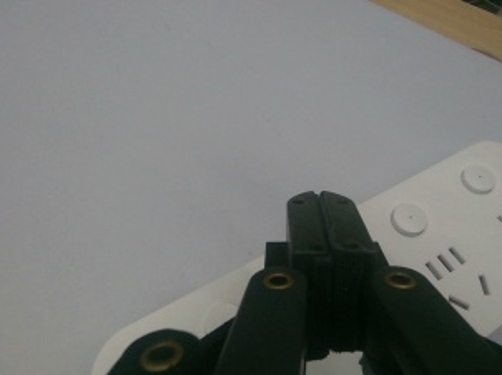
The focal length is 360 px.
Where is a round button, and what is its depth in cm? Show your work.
Location: (409, 221)
Edge pixels: (391, 220), (426, 220)
Size in the image = 426 - 391 = 35 px
Actual size: about 1.5 cm
Distance from the camera = focal length * actual size / size in the image = 360 * 1.5 / 35 = 15.4 cm
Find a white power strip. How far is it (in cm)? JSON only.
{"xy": [477, 224], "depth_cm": 14.9}
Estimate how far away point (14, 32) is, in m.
0.251
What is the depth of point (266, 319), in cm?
6.1
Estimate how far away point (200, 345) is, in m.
0.059
